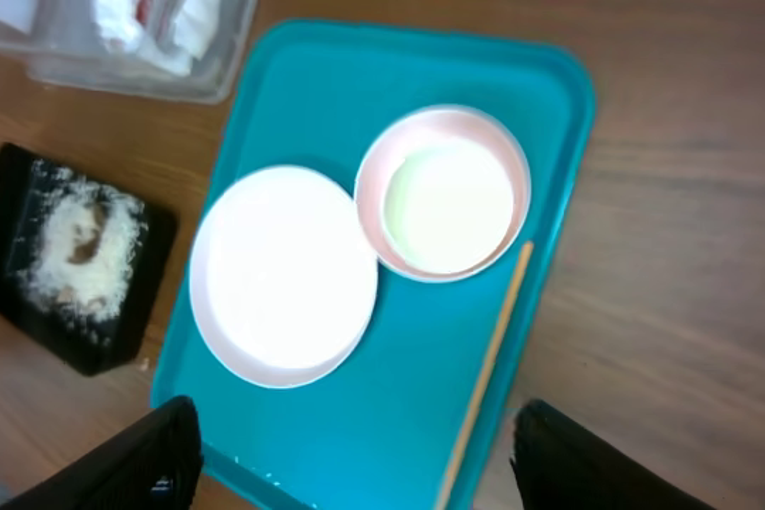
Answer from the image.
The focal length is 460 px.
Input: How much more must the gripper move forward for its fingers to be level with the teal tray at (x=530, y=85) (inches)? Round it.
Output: Approx. 12 in
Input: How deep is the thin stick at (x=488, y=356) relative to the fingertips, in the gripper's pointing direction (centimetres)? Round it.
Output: Approx. 21 cm
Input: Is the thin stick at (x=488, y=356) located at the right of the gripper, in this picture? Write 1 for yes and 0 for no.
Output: 1
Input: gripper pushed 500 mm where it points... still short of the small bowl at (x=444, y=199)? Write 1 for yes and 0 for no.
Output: 0
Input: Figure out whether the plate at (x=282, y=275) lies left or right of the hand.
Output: Left
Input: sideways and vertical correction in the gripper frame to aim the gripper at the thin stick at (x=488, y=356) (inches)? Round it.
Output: Right: 4 in, down: 5 in
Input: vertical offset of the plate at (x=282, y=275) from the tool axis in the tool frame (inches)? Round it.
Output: Down: 5 in
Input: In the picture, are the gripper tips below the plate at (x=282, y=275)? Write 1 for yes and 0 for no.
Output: 1
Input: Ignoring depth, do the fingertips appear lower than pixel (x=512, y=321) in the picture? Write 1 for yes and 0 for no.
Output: 1
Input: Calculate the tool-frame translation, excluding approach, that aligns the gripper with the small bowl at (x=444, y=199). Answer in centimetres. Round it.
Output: Right: 7 cm, down: 4 cm
